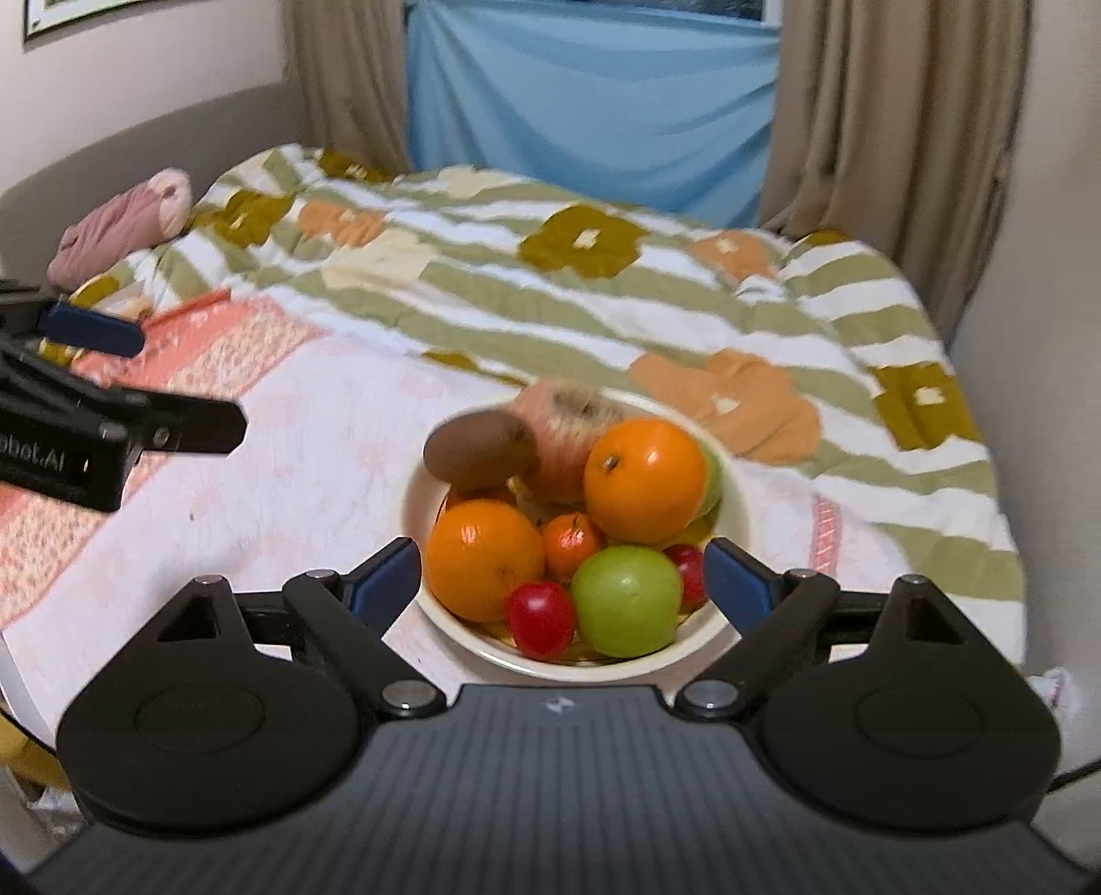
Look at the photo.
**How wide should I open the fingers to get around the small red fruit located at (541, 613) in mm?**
Around 31 mm across.

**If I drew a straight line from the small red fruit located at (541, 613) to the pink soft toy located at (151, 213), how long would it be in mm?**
Around 1204 mm.

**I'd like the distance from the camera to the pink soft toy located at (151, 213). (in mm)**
800 mm from the camera.

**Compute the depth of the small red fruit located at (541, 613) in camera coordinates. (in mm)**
The camera is 212 mm from the small red fruit located at (541, 613).

